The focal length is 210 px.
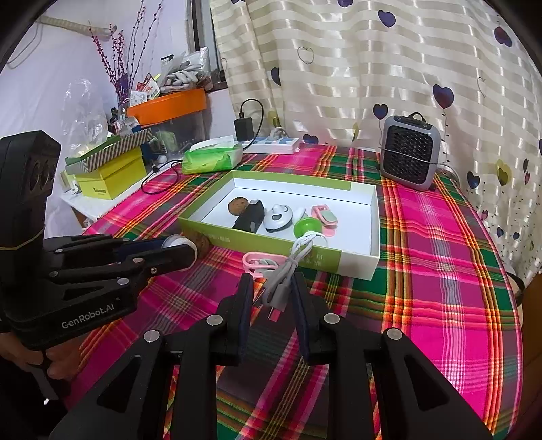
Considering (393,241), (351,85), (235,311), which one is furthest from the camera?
(351,85)

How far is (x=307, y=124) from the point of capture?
1.752ft

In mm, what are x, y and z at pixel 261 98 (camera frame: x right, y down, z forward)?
(-26, -374, 522)

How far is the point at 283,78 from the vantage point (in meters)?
0.451

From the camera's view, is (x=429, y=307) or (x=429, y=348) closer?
(x=429, y=348)

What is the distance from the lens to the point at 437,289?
0.164 m

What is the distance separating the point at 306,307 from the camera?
0.085 m

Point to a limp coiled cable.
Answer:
(288, 270)

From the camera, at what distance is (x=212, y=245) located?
255 millimetres

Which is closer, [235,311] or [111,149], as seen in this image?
[235,311]

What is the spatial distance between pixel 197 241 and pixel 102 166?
1.309 ft

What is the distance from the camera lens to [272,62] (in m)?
0.447

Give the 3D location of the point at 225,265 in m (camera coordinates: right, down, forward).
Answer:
(-0.050, 0.044, 0.229)

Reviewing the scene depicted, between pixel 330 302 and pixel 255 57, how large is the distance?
23.72 inches

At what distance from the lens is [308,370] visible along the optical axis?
0.133m

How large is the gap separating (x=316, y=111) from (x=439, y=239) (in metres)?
0.444

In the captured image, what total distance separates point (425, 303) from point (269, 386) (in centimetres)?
16.6

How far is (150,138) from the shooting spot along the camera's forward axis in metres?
0.488
